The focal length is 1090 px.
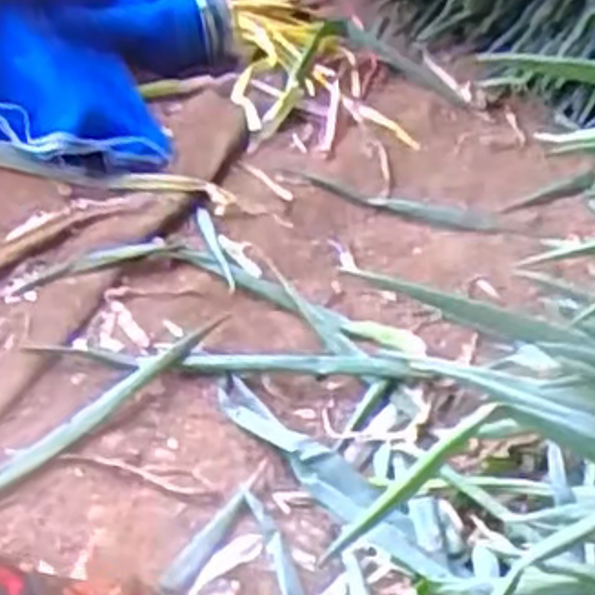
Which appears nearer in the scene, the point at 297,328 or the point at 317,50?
the point at 297,328

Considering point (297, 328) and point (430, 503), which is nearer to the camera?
point (430, 503)

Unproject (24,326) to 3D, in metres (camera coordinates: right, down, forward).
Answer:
(-0.313, 0.033, 1.243)

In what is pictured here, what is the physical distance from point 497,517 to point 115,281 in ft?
1.724

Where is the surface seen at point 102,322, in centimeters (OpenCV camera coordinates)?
(-22.9, 3.0, 127.8)

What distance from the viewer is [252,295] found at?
136.6 cm

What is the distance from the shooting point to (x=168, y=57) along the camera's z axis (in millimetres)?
1600

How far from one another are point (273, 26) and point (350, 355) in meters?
0.652

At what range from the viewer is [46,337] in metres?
1.242

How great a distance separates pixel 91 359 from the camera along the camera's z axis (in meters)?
1.236

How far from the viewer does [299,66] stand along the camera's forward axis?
5.462 feet

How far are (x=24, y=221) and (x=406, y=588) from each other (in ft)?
2.132

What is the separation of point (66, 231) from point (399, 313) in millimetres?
426

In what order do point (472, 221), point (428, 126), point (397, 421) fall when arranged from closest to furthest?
point (397, 421)
point (472, 221)
point (428, 126)

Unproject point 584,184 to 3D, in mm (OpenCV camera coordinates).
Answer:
(417, -161, 1630)

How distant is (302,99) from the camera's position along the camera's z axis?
1.644 meters

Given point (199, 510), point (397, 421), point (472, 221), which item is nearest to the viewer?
point (199, 510)

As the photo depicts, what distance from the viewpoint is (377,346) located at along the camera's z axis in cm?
131.2

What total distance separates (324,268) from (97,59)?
419 mm

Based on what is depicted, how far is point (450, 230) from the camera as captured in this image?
1530 mm

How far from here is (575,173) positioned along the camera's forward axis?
1.692m

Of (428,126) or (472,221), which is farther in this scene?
(428,126)

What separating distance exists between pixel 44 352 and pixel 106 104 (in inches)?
15.34
